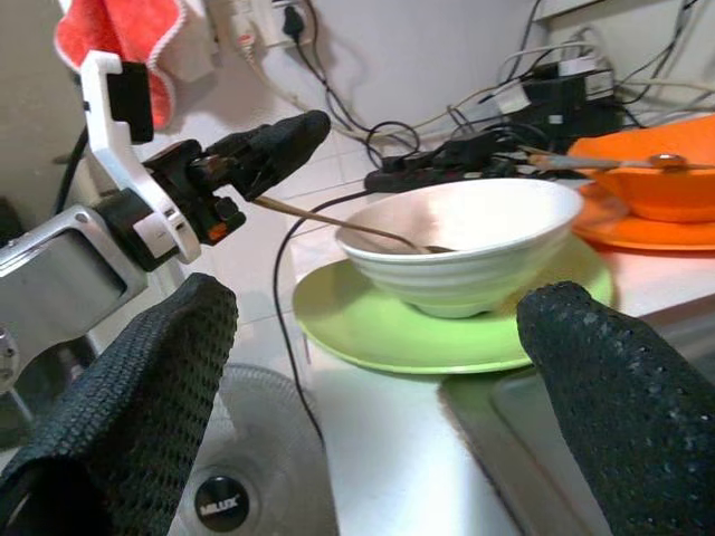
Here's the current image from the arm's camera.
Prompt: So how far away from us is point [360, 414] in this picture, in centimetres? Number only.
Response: 25.0

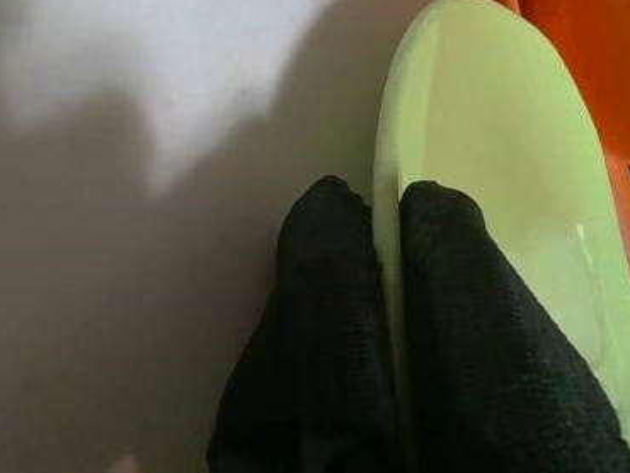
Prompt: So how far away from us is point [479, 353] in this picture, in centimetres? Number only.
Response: 6.5

